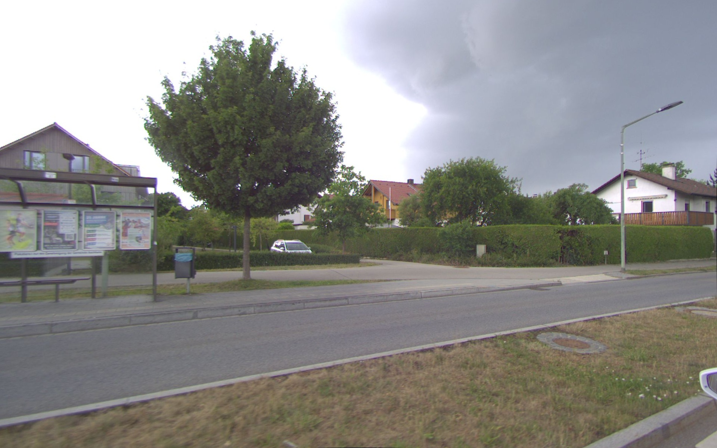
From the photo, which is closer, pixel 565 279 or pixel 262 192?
pixel 262 192

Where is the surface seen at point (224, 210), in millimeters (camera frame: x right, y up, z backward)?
(-4123, 465, -11064)

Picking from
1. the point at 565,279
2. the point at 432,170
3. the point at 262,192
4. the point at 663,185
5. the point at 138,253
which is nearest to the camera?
the point at 262,192

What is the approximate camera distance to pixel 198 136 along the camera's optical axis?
28.9 feet

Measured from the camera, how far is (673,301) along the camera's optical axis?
26.0ft

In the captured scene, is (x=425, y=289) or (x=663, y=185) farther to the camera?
(x=663, y=185)

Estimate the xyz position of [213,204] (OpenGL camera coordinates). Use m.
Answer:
(-4.19, 0.60, -10.44)

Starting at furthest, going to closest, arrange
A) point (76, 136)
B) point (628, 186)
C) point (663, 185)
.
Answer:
point (628, 186) → point (663, 185) → point (76, 136)

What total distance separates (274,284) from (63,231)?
489cm

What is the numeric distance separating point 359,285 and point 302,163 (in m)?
3.50

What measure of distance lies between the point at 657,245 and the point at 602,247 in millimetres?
5521

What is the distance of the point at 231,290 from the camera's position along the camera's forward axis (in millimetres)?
9094

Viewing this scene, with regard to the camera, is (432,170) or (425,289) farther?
(432,170)

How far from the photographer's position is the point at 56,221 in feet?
26.7

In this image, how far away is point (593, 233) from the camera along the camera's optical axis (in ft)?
61.7

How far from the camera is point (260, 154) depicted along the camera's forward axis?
343 inches

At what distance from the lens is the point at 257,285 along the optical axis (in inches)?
392

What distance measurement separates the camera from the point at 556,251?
18.3 metres

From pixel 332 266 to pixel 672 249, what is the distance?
23.0 meters

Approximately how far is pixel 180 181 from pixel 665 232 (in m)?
26.6

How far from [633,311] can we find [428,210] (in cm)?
1903

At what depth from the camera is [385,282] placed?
1053 cm

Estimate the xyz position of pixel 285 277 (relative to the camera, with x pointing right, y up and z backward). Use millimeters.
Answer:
(-2448, -1569, -11827)
